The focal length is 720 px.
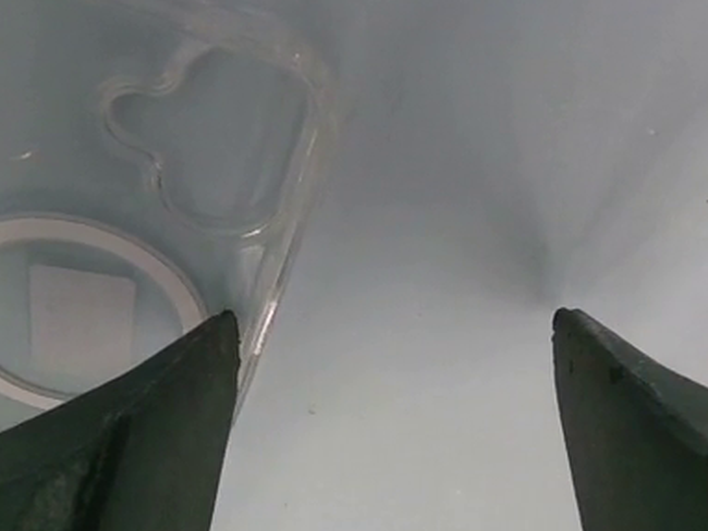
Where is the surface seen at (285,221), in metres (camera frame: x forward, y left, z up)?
(0.141, 0.013, 0.009)

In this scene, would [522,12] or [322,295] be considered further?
[322,295]

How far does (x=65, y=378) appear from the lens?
0.164 m

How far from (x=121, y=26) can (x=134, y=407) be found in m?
0.062

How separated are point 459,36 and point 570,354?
6.0cm

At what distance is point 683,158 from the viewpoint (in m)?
0.133

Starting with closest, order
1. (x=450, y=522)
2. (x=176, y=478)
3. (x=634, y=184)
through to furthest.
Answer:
(x=176, y=478), (x=634, y=184), (x=450, y=522)

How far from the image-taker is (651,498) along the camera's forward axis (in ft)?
0.291

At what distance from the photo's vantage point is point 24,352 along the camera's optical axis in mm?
160

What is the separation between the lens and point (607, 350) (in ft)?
0.374

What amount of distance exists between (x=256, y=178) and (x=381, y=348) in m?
0.049

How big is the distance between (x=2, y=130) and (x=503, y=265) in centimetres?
9.7

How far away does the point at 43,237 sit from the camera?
0.467ft

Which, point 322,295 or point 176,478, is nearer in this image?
point 176,478

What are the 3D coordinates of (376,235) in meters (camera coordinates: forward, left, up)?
(0.143, -0.005, 0.006)

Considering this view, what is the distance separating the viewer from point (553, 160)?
0.437 feet

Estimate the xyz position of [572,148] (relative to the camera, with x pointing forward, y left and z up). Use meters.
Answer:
(0.132, -0.041, 0.022)

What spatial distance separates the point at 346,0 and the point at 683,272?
90 mm

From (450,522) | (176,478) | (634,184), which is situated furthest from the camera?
(450,522)

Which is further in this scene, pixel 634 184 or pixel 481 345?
pixel 481 345

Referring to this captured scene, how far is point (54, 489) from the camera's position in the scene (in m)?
0.073

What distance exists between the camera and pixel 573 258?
0.147 m
